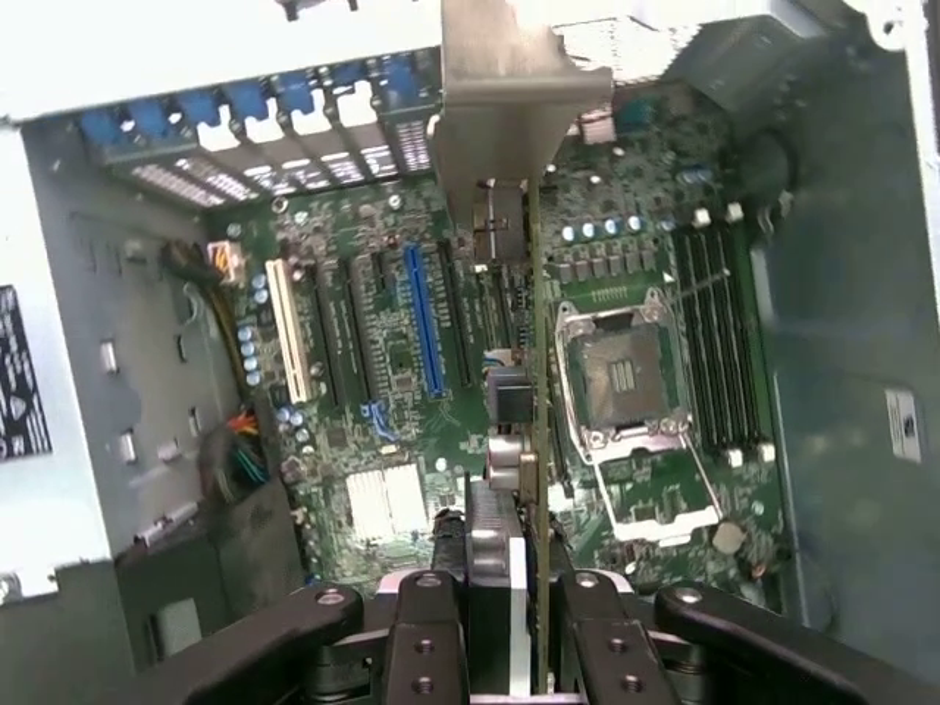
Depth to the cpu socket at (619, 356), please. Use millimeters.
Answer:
359 mm.
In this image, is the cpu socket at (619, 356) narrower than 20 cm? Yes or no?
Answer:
Yes.
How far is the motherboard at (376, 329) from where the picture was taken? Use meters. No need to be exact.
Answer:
0.36 m.
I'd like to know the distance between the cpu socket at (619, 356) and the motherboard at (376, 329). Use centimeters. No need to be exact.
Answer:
15 cm.
